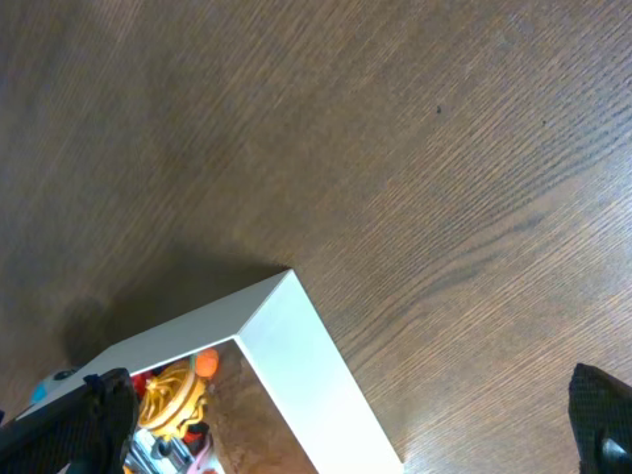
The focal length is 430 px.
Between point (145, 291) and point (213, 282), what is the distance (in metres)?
0.063

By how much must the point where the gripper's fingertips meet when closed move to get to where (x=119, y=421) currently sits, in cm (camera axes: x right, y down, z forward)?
(-4.7, 0.4, -0.3)

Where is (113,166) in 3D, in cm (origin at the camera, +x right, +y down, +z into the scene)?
(-14.8, -5.2, 32.2)

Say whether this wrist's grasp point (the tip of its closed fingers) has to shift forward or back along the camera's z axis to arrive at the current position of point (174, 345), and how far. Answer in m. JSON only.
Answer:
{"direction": "forward", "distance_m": 0.174}

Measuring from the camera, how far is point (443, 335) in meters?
0.294

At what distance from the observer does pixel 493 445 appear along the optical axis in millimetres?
311

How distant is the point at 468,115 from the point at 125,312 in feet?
0.998

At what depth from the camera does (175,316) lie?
0.350 metres

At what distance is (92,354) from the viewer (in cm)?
38.8

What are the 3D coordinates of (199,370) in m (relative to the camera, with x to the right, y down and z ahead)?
(-0.077, 0.089, 0.291)

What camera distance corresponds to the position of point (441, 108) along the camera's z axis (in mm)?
249

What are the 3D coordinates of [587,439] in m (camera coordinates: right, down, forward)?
(0.056, 0.041, 0.083)

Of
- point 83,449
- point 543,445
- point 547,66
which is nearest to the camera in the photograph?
point 83,449

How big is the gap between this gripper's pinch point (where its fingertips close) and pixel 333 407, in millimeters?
204

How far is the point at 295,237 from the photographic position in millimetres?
300

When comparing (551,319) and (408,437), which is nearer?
(551,319)

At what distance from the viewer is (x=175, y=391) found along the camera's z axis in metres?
0.289

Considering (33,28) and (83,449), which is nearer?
(83,449)

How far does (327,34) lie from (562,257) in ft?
0.651

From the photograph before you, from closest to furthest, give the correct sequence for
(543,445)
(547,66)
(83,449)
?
(83,449) < (547,66) < (543,445)

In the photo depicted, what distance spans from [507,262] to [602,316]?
7.0cm

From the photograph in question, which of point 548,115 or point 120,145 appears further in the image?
point 120,145

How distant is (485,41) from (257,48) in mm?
136

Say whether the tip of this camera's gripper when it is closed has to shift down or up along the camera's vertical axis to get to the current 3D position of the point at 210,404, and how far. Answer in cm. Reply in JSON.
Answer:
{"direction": "down", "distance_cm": 7.8}

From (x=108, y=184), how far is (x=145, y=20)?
12.0 centimetres

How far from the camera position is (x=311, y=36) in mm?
257

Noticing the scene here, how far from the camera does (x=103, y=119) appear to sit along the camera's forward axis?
312 millimetres
